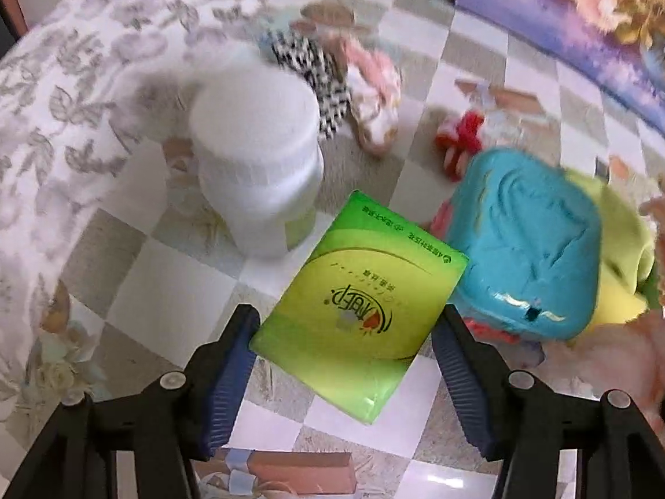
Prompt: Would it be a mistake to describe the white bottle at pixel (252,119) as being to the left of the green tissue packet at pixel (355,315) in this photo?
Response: No

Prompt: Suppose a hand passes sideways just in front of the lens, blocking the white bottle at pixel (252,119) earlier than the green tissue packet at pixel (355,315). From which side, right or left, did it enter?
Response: Left

